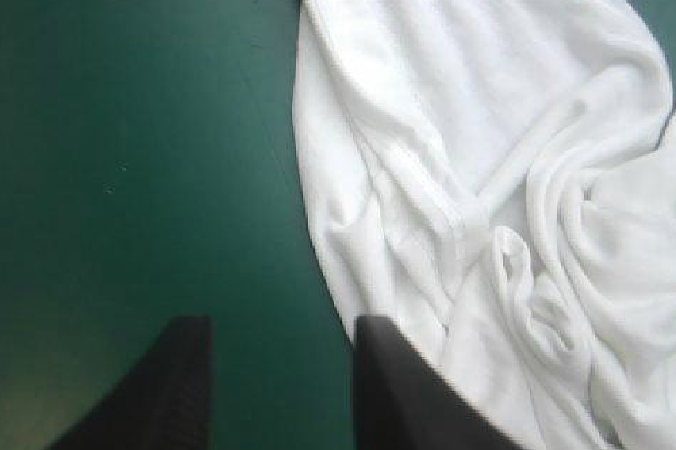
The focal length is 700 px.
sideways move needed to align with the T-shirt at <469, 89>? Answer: 3.6 in right
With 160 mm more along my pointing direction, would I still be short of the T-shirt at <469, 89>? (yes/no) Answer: yes
